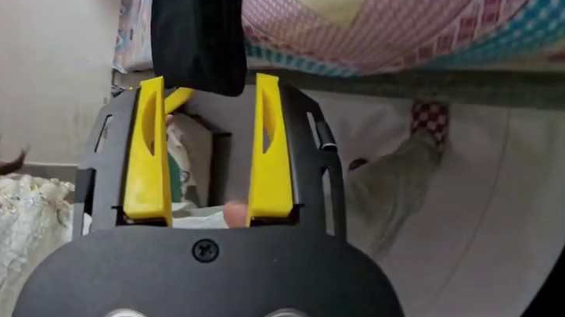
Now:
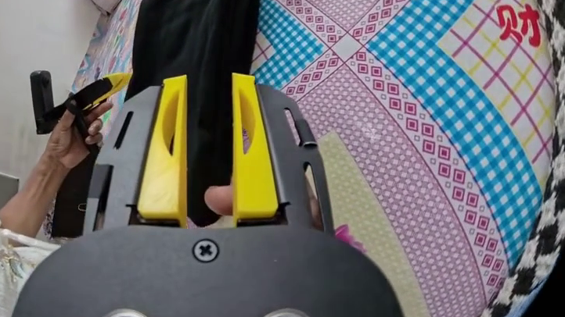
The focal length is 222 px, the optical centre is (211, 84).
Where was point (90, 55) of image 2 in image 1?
[122, 30]
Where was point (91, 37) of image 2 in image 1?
[118, 13]
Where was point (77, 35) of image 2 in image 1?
[105, 15]
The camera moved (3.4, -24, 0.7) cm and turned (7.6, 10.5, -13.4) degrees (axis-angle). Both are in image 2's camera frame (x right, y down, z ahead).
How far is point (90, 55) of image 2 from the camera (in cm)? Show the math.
In image 1: (122, 30)
Lens distortion: too large to triangulate
Depth by eye ~ 205.2 cm
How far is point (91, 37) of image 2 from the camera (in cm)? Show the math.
In image 1: (118, 13)
Lens distortion: too large to triangulate
Depth by eye ~ 208.6 cm
